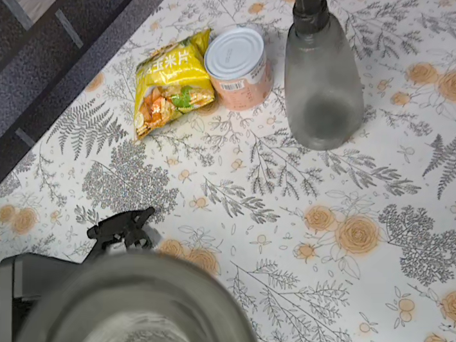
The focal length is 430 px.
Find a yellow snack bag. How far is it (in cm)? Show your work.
Position in the image: (171, 78)
Edge pixels: (156, 50), (187, 112)
Apparent size = √((187 − 156)² + (112 − 50)²) = 69 px
Actual size ≈ 9.7 cm
Depth = focal length × actual size ÷ apparent size = 430 × 9.7 ÷ 69 = 60.4 cm
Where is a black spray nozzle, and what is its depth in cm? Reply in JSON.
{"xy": [308, 0], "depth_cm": 36.6}
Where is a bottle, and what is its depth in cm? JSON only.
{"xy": [321, 69], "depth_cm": 41.0}
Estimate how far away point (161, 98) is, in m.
0.570
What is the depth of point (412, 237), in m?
0.423
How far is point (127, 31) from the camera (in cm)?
78.5
